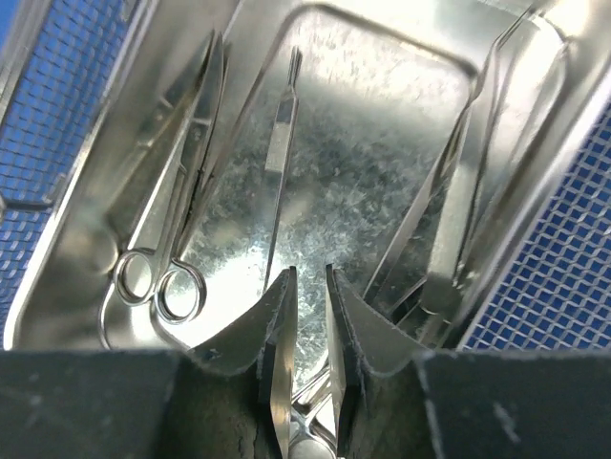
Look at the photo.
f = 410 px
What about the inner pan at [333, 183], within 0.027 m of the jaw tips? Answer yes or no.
No
